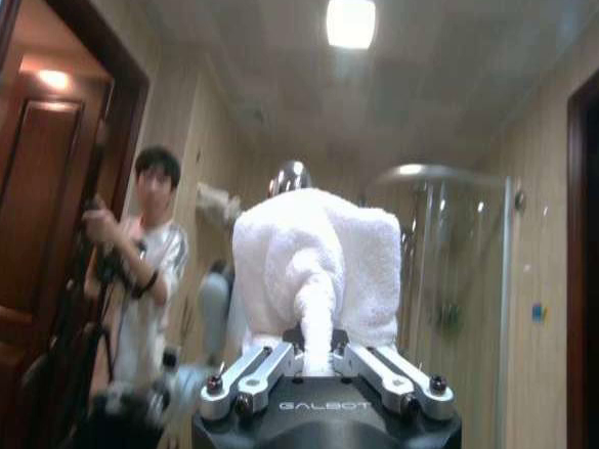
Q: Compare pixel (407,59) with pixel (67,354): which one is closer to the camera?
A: pixel (67,354)
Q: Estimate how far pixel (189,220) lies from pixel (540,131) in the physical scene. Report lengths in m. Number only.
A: 1.96
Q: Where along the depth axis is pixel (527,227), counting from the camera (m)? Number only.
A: 1.69
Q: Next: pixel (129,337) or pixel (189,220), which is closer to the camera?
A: pixel (129,337)
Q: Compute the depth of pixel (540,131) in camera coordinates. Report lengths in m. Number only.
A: 1.70
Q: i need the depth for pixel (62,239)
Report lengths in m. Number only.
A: 1.71
